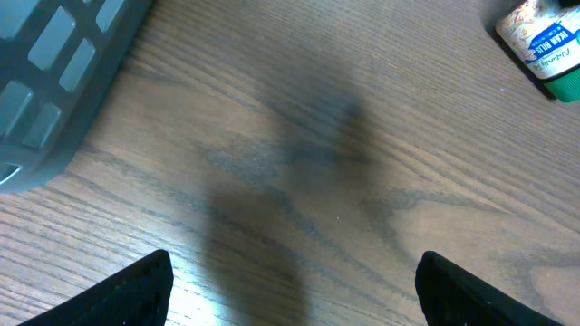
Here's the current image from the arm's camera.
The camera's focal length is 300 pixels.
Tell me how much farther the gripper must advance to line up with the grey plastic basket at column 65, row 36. 72 mm
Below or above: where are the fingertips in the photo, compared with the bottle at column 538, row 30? below
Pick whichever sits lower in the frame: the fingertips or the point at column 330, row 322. the point at column 330, row 322
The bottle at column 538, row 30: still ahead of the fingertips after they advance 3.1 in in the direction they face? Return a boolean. true
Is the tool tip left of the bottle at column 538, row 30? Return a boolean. true
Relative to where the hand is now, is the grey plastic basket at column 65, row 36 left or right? left
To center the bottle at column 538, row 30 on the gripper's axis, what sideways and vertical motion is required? right 183 mm / up 66 mm
